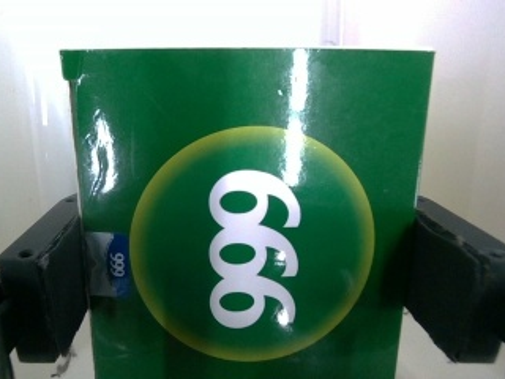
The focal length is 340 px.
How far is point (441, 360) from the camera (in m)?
0.217
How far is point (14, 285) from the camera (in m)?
0.064
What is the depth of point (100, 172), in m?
0.074
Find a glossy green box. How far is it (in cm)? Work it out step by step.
Pixel: (248, 146)
Endpoints: (82, 213), (412, 213)
Span in pixels = 412 - 82 = 330 px
True span ≈ 7.4 cm
Distance from the camera = focal length * true span / span in pixels = 340 * 7.4 / 330 = 7.6 cm
